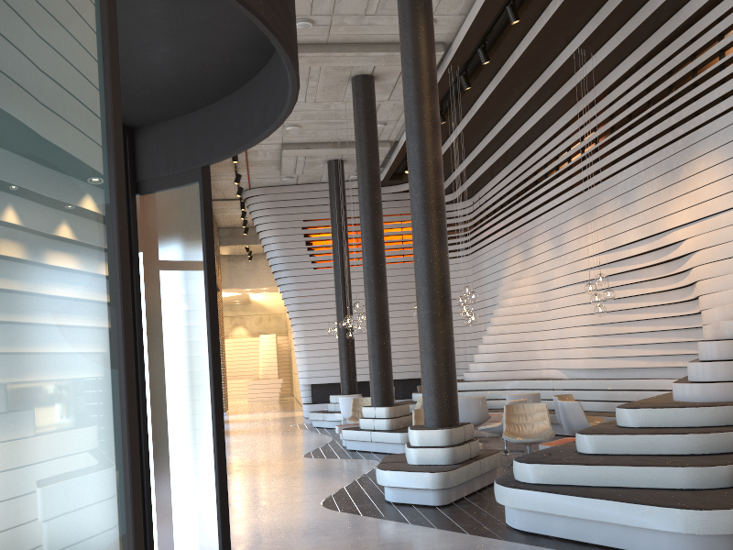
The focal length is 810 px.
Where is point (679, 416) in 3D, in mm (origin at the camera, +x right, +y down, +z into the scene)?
(2589, 1171, 6594)

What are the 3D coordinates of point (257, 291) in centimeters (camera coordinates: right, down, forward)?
(-475, 76, 3543)

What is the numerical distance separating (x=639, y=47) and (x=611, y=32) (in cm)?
42

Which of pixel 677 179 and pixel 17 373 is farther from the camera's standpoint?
pixel 677 179

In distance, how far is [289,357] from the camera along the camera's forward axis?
39.7 m

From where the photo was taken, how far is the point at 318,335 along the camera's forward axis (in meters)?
21.4

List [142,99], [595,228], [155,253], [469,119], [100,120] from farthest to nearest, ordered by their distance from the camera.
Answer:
[469,119] → [595,228] → [155,253] → [142,99] → [100,120]

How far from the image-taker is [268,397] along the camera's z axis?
109ft

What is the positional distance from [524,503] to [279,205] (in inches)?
628

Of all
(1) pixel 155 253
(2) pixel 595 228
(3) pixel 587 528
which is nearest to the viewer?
(1) pixel 155 253

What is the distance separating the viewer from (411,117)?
28.3 ft

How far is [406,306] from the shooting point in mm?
21067

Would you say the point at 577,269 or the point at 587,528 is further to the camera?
the point at 577,269

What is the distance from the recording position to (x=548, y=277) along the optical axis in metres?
14.8

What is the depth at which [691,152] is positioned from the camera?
9.76m

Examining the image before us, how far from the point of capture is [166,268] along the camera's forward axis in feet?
13.6

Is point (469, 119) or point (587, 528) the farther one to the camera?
point (469, 119)

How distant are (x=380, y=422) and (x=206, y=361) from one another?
8682 millimetres

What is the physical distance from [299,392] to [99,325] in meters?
28.2

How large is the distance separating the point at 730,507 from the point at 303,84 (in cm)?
1014

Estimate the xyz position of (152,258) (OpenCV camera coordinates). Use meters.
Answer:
(-1.11, -0.08, 4.20)

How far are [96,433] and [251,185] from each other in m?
19.8

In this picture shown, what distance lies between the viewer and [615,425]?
7119 millimetres
